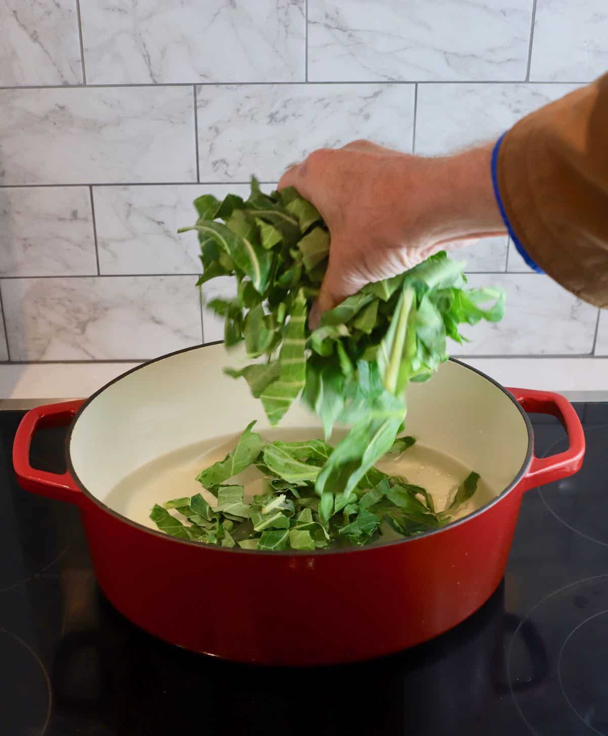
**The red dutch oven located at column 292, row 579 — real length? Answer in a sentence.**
Based on the photo, the length of the red dutch oven located at column 292, row 579 is estimated at 38.0cm.

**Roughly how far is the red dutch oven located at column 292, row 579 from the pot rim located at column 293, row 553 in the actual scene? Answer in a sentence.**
The distance from the red dutch oven located at column 292, row 579 to the pot rim located at column 293, row 553 is 2.3cm.

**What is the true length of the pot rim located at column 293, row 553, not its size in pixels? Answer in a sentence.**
In the real world, the longest dimension of the pot rim located at column 293, row 553 is about 29.6cm.

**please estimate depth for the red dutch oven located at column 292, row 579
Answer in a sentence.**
From where the picture was taken, the red dutch oven located at column 292, row 579 is about 73.5cm away.

